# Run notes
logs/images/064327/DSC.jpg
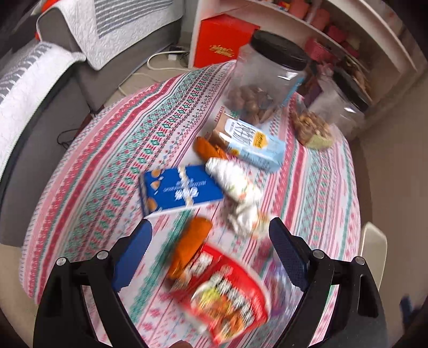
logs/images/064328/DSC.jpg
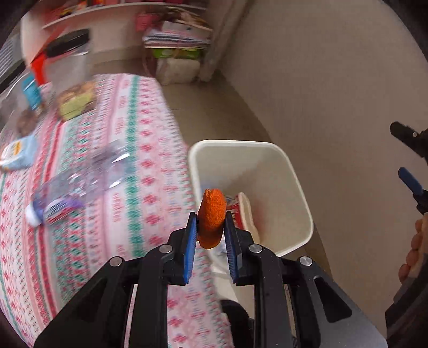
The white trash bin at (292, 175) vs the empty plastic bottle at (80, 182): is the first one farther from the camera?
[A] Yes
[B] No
[A]
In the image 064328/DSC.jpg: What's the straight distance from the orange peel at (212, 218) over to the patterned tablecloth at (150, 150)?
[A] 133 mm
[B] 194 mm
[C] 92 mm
[B]
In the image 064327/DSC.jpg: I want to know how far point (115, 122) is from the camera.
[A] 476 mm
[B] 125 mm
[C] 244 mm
[C]
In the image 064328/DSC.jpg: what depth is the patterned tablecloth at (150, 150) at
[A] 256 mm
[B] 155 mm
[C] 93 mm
[A]
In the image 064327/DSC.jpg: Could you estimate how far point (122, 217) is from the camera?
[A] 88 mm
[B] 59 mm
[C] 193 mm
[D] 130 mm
[C]
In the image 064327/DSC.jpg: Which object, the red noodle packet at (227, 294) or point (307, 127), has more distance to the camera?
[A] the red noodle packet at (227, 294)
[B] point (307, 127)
[B]
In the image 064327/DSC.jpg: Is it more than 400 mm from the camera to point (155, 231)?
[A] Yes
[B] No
[B]
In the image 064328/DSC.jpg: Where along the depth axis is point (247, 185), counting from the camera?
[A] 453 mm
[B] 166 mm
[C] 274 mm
[A]
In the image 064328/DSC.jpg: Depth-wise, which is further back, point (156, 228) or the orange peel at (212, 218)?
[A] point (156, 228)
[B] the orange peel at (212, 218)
[A]
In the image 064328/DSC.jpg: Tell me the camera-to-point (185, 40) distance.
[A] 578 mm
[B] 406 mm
[A]
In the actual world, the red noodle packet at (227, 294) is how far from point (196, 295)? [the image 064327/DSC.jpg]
34 mm.
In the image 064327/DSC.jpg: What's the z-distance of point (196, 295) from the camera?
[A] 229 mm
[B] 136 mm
[B]
